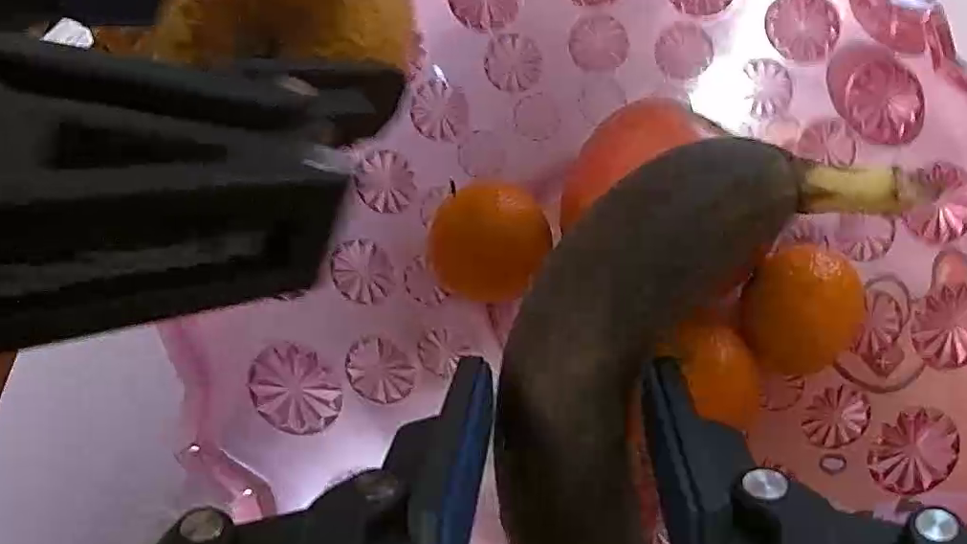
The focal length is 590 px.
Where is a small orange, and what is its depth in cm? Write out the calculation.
Location: (493, 238)
Edge pixels: (453, 292), (520, 188)
Apparent span = sqrt((520 - 453)**2 + (292 - 188)**2) = 124 px
Actual span ~ 3.9 cm
Distance from the camera = focal length * actual span / apparent span = 590 * 3.9 / 124 = 18.6 cm
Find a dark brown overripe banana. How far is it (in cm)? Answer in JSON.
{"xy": [678, 229], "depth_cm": 11.3}
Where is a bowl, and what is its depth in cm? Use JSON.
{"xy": [561, 4], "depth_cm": 21.9}
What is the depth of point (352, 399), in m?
0.163
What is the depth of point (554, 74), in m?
0.225
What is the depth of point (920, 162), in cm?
18.0
